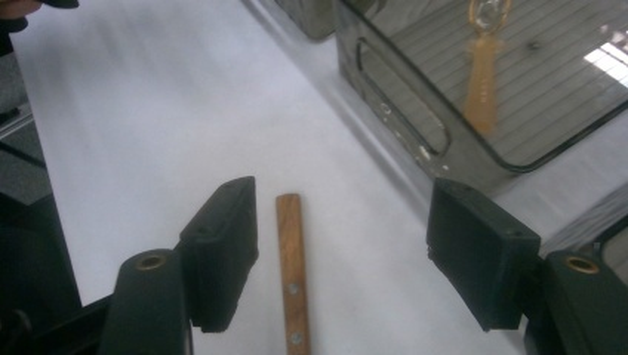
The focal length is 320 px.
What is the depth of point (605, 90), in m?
0.22
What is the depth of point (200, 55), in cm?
28.6
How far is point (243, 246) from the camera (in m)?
0.08
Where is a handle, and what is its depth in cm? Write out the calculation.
Location: (480, 107)
Edges: (470, 83), (494, 84)
Size in the image = √((494 − 470)² + (84 − 83)²) = 24 px
Real size ≈ 1.6 cm
Distance from the camera = focal length × real size ÷ size in the image = 320 × 1.6 ÷ 24 = 21.3 cm
